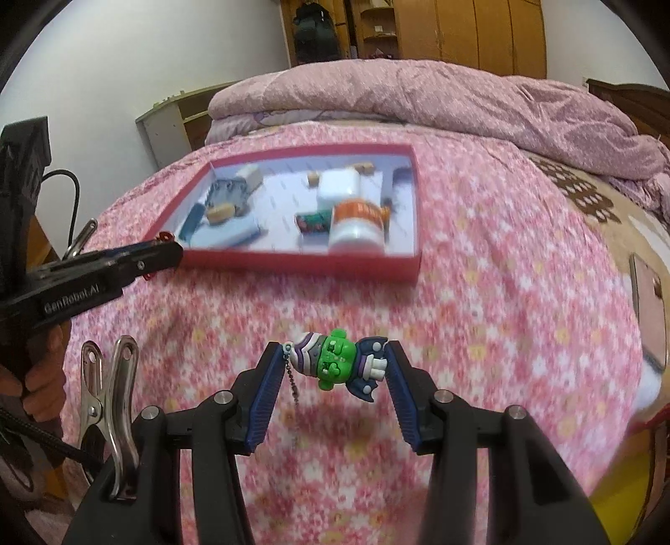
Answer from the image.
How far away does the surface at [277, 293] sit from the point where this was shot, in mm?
196 mm
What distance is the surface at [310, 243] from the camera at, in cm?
22.1 cm
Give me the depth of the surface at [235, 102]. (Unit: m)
0.690 m
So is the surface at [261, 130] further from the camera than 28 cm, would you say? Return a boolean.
true
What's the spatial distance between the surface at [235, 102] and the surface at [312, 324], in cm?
89.5 cm
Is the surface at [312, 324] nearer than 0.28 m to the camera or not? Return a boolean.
true
